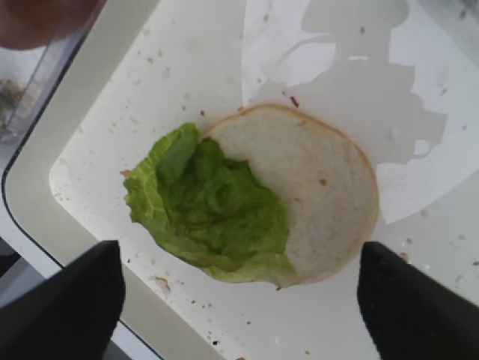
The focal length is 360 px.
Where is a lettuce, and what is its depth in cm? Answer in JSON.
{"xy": [205, 209], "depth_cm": 16.0}
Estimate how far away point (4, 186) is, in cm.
20.6
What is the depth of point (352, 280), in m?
0.196
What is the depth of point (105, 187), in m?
0.217
